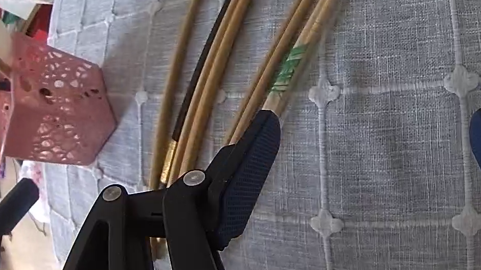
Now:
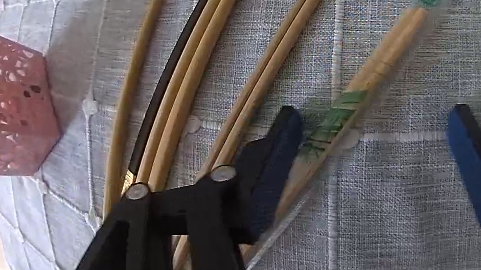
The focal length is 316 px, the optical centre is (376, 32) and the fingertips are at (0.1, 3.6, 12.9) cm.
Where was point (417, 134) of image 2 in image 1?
[385, 86]
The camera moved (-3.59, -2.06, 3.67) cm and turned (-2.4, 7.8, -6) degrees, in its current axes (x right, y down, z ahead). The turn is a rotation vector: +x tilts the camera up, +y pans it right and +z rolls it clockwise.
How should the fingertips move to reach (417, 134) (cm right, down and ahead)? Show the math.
Match in image 1: (385, 86)
Lens distortion: small
With the camera's turn undone = (385, 86) rotated by (2.4, -7.8, 6) degrees = (337, 71)
Parallax in x = 337 - 417 = -80 px
Pixels from centre = 337 - 376 = -39 px
Depth = (focal length * move right - pixels from centre * move ahead) / parallax = (316 * (-3.59) - (-39) * 3.67) / (-80) = (-1134.44 - (-143.13)) / (-80) = -991.31 / (-80) = 12.4 cm
Right of the camera: about 1.7 cm
Down from the camera: about 4.2 cm
From the fingertips = (right, down, depth) - fingertips = (1.7, 4.2, 12.4) - (0.1, 3.6, 12.9) = (1.6, 0.6, -0.5) cm
Between the fingers? yes
